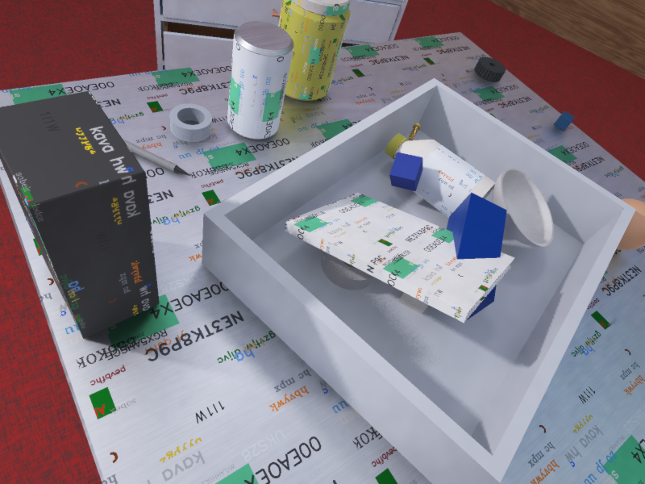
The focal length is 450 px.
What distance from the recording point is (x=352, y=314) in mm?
439

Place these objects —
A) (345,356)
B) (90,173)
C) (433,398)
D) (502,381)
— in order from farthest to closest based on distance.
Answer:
(502,381)
(433,398)
(345,356)
(90,173)

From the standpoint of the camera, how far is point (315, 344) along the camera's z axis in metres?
0.370

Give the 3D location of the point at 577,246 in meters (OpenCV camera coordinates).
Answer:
(0.331, 0.006, 0.580)

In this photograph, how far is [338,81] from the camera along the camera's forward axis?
0.693m

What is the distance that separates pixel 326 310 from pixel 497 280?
17.0 centimetres

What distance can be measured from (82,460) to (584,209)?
1147 mm

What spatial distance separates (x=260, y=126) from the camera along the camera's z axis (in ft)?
1.794

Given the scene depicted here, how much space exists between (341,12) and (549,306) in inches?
16.73

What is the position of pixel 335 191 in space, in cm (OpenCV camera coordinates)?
(1.6, -6.1, 53.9)

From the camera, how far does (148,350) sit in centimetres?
37.5

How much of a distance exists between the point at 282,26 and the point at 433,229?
13.02 inches

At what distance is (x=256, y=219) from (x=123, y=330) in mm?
155

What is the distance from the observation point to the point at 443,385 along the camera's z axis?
41.5cm

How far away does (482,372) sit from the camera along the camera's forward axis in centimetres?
43.3

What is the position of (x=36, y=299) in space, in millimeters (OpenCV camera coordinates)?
(-794, 160, 1242)

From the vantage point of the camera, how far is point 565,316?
0.408 meters

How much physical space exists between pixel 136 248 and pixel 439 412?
24.9 cm

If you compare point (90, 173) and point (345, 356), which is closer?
point (90, 173)

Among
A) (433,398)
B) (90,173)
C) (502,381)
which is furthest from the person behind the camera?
(502,381)

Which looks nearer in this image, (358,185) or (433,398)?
(433,398)

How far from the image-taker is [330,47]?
22.81 inches

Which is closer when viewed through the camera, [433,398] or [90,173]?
[90,173]
